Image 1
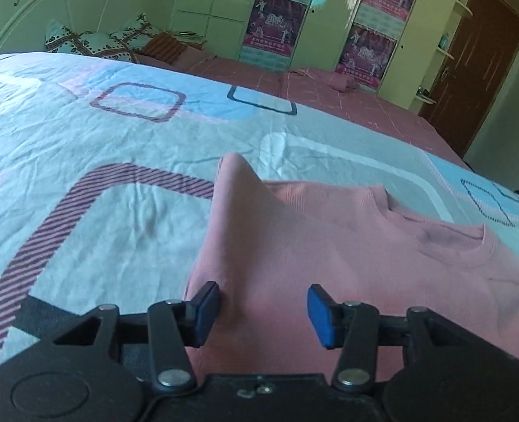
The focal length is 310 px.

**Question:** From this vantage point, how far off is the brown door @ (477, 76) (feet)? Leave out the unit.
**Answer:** 7.7

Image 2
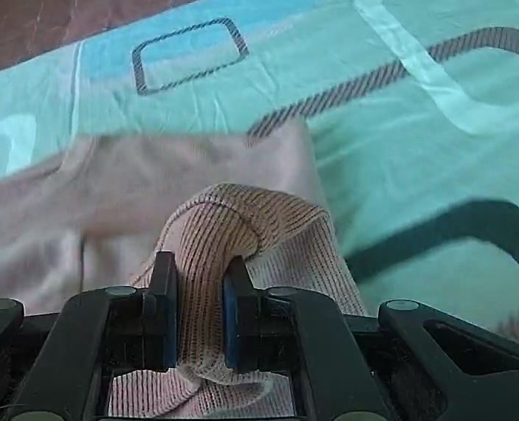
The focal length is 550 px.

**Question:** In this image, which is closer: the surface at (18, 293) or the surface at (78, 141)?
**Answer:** surface at (18, 293)

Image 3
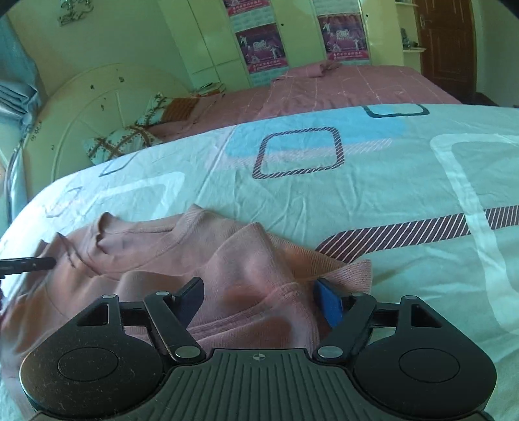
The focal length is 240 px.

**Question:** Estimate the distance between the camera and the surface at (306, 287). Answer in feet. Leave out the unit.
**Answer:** 0.4

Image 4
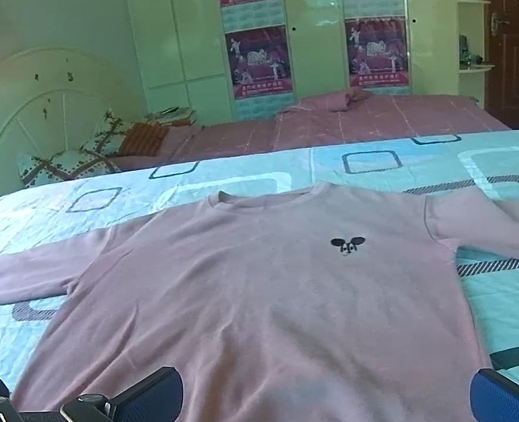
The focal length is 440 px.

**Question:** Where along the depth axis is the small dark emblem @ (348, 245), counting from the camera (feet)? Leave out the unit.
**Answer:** 1.8

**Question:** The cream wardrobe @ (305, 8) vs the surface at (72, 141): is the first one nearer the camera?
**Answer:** no

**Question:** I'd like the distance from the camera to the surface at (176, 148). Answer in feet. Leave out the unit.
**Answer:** 7.0

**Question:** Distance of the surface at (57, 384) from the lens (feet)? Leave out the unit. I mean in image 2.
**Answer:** 0.2

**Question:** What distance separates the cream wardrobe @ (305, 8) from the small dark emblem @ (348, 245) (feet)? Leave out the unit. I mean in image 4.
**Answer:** 7.7

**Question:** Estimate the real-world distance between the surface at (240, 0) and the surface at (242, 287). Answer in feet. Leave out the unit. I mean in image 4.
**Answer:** 8.1

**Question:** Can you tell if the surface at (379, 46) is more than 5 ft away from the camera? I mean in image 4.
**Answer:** yes

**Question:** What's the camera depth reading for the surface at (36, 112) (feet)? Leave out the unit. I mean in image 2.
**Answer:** 1.6

